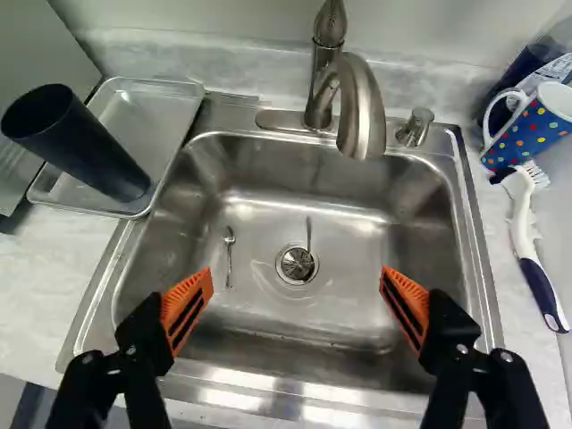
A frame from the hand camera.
What's the distance from my viewpoint to the brush seen at column 526, row 241 in mm? Digits only.
348
Please report the distance between the lens and the cup seen at column 85, row 147. (in mm) Digits only.
268
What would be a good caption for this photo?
A two-fingered gripper with orange pads reaches over a kitchen sink with small utensils in it.
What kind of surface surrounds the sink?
The sink is set into a pale, marbled grey-white countertop.
which is nearer, the faucet seen at column 358, row 106 or the point seen at column 415, row 128
faucet
What is the depth value of the tray seen at column 160, row 103 in mm? Digits only.
481
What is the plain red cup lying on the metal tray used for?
The cup on the tray is black, not red.
